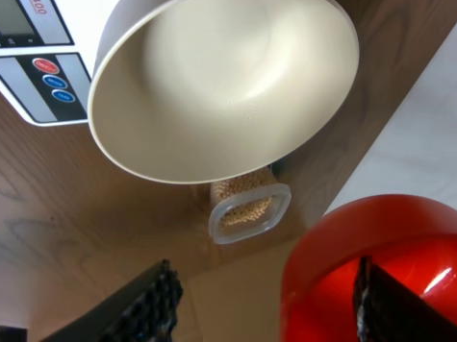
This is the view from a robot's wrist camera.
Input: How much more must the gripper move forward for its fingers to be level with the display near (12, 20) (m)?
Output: about 0.133 m
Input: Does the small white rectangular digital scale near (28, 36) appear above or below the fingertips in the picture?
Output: above
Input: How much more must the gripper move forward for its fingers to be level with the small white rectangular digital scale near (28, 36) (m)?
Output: about 0.140 m
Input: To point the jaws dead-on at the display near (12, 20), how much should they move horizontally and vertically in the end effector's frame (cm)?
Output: 15.1 cm left and 7.1 cm up
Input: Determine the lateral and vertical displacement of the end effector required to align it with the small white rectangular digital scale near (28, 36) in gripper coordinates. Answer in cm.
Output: 14.9 cm left and 6.2 cm up
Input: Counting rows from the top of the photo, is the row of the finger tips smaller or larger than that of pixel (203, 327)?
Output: smaller
